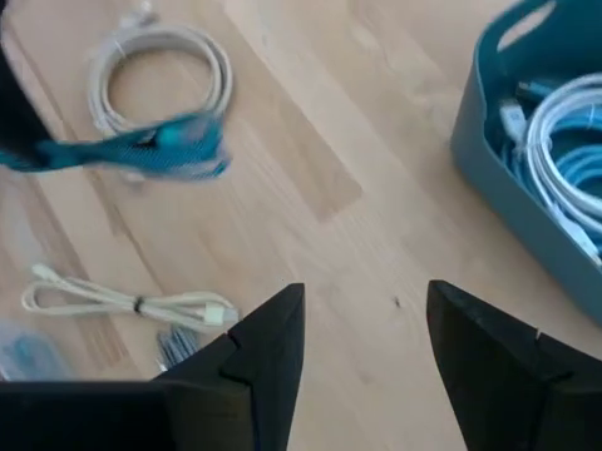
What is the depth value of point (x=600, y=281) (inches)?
Looks like 10.1in.
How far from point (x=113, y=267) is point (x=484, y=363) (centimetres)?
I'd say 33.9cm.
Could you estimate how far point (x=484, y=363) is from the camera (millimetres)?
Maybe 72mm.
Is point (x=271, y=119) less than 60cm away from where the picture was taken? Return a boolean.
True
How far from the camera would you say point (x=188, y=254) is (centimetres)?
That's 35.3cm.
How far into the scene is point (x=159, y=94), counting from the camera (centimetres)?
40.3cm.
